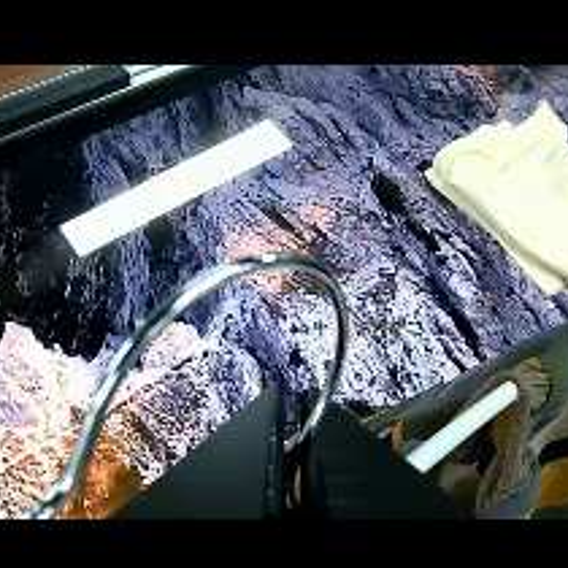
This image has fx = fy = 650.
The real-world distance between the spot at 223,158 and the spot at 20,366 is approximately 32 centimeters.
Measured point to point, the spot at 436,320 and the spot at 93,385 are 32 centimeters apart.
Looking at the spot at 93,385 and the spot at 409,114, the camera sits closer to the spot at 93,385.
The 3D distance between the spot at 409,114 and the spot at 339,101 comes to 9 centimeters.
